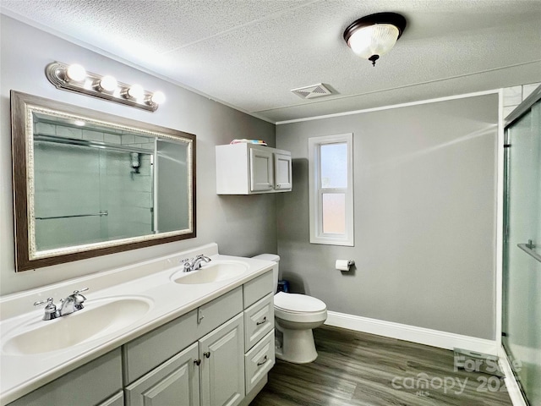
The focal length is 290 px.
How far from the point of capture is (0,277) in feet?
4.17

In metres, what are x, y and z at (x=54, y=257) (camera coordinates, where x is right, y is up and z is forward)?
(-1.06, -0.27, 1.43)

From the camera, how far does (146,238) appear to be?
1.90 meters

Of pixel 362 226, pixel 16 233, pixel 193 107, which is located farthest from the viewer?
pixel 362 226

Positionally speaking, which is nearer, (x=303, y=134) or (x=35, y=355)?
(x=35, y=355)

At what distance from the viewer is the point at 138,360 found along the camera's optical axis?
1.19m

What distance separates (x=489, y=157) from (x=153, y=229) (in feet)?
8.85

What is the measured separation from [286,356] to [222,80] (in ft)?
7.48

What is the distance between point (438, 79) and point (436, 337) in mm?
2200

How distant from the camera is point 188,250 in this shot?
7.16ft

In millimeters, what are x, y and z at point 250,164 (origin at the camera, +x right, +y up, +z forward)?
(-163, 316, 2402)

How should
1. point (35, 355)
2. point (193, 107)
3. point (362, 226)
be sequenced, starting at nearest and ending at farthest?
point (35, 355), point (193, 107), point (362, 226)

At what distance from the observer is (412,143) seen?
2715mm

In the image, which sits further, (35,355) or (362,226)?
(362,226)

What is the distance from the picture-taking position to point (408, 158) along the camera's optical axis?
2736 millimetres

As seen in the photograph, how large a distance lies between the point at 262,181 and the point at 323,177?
0.95 meters

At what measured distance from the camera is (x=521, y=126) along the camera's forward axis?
2008 mm

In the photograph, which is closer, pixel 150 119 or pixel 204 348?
pixel 204 348

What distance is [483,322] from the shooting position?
2494mm

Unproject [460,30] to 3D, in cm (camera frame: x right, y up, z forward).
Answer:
(95, 87, 147)

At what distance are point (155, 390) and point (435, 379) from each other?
81.1 inches

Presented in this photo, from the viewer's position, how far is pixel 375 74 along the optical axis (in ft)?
6.62

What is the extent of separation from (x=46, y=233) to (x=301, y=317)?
1822mm
